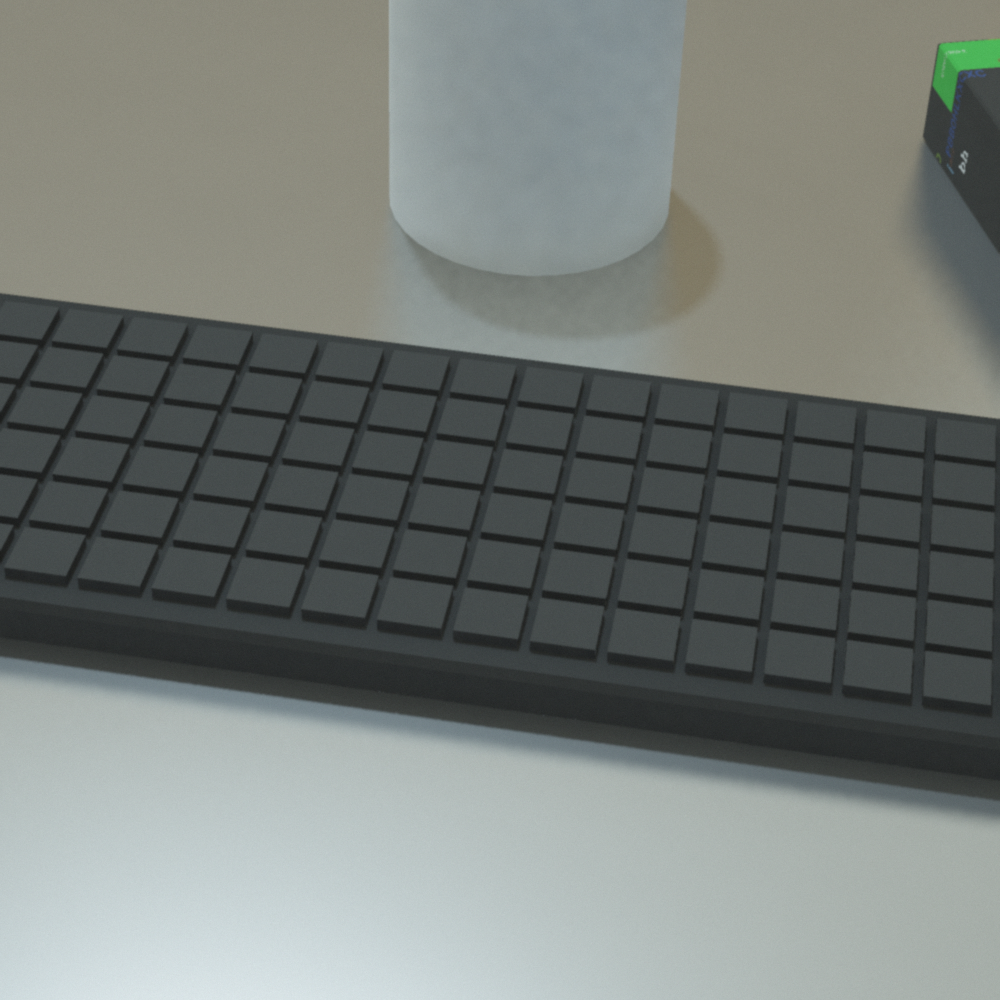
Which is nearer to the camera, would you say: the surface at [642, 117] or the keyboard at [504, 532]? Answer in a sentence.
The keyboard at [504, 532] is closest.
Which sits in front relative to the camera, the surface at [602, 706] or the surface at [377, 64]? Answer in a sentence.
It's the surface at [602, 706].
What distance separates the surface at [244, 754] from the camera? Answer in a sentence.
It's roughly 0.56 meters from the lens.
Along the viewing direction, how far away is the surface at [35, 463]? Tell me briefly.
Looks like 0.62 meters.
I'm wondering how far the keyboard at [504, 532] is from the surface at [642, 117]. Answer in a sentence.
It comes to 0.16 meters.
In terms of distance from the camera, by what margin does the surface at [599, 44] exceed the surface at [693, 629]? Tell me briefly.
Around 0.10 meters, I think.
